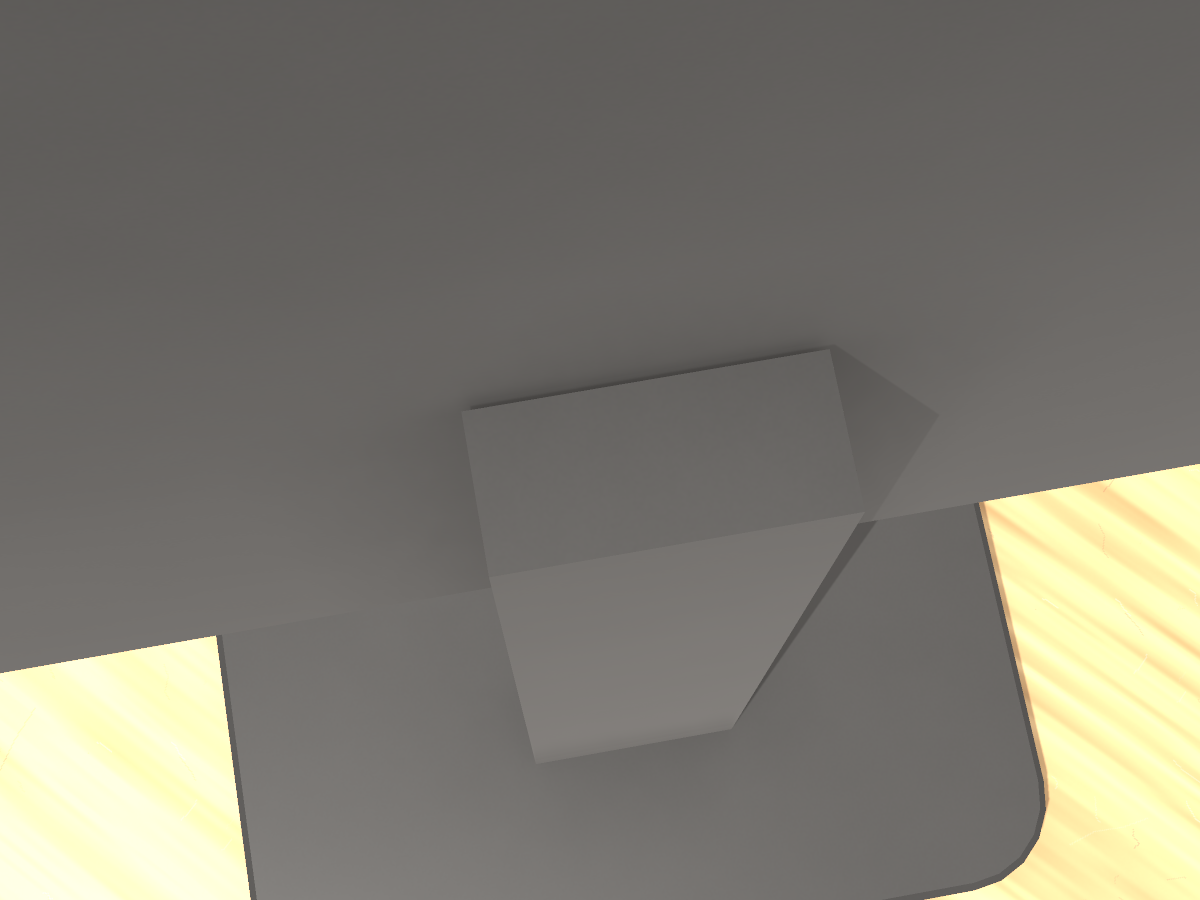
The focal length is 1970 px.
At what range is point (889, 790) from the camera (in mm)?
541

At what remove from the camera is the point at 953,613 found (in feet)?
1.816

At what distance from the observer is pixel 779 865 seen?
53.6cm

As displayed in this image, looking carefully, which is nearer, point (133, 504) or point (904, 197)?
point (904, 197)

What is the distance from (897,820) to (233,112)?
39.7 cm

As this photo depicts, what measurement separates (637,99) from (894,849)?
0.377m

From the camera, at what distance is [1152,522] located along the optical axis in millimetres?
571

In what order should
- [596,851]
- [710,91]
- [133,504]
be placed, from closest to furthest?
[710,91], [133,504], [596,851]

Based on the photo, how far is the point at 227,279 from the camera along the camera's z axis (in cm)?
22.4

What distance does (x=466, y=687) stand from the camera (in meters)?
0.547

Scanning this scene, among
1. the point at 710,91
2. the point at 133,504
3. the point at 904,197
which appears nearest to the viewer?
the point at 710,91

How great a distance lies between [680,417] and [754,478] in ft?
0.046

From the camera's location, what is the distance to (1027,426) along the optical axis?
369 mm

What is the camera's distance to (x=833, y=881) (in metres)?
0.535

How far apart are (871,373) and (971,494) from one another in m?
0.117

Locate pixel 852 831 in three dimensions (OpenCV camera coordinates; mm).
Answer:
(69, 104, 538)

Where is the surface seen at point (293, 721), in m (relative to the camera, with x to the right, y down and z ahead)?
(-0.085, 0.075, 0.545)

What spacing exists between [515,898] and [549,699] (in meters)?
0.134

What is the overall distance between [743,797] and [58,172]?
1.255 feet

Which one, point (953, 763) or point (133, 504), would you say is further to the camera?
point (953, 763)

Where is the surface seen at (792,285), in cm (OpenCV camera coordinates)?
(2.6, -2.2, 26.3)

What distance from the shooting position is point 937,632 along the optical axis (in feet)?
1.811
